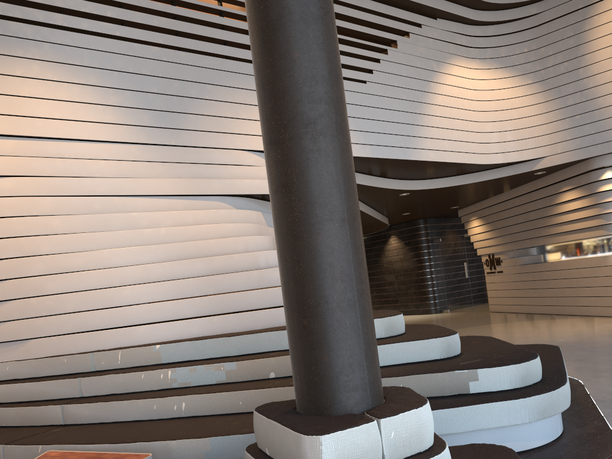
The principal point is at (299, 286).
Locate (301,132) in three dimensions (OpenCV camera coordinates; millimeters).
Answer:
(6, -608, 2085)

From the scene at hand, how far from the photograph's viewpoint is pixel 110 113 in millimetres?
5185

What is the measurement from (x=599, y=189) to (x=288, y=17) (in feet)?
27.6

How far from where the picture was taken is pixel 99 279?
4721mm

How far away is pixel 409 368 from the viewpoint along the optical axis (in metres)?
3.77

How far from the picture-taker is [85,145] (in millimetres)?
5036

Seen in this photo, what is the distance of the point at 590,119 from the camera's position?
8.40 m

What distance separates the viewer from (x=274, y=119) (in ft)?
6.99

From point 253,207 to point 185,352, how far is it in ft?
7.86

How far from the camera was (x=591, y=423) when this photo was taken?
3.78m

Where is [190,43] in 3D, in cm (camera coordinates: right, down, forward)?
(-119, -265, 576)

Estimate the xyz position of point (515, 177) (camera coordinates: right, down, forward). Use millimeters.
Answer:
(3902, -1978, 9536)

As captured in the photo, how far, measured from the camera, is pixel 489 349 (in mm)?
4163

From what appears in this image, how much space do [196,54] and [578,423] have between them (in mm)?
5140

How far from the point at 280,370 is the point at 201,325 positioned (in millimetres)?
932

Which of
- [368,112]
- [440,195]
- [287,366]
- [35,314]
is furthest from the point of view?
[440,195]

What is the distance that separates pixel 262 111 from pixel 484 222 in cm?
1146

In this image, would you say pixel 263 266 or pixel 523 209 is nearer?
pixel 263 266

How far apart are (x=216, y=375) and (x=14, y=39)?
3.53 metres

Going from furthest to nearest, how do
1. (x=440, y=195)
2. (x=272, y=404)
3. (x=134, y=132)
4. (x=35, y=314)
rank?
(x=440, y=195)
(x=134, y=132)
(x=35, y=314)
(x=272, y=404)

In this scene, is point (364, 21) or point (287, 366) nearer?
point (287, 366)

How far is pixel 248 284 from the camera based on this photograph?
4.79 metres
